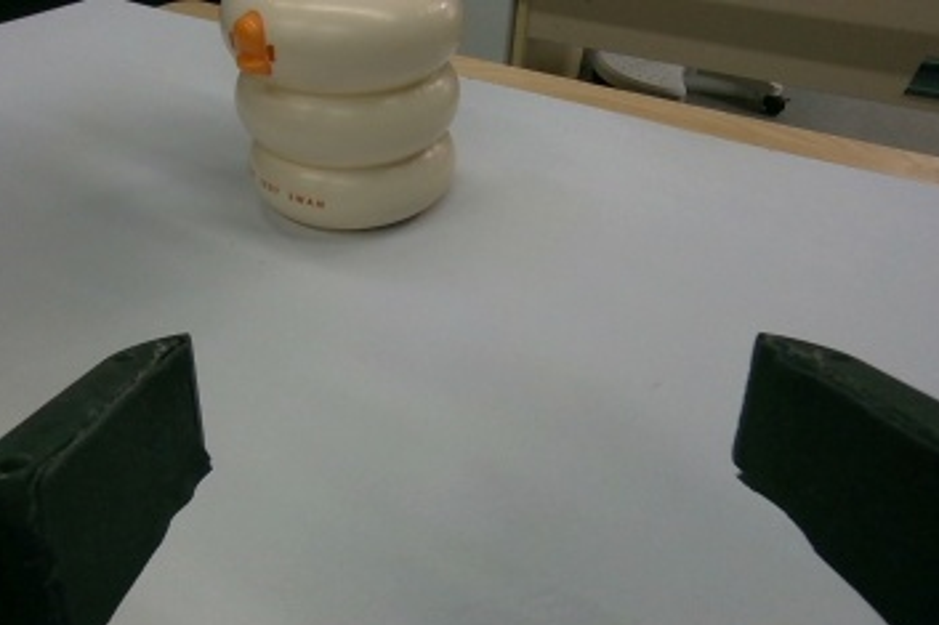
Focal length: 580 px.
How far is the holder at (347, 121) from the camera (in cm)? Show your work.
Real size: about 9.3 cm
Edge pixels: (240, 115), (453, 115)
Apparent size = 453 - 240 = 213 px
Distance from the camera = focal length * real size / apparent size = 580 * 9.3 / 213 = 25.3 cm
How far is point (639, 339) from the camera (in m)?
0.226
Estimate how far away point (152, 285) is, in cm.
24.7
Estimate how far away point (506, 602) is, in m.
0.154
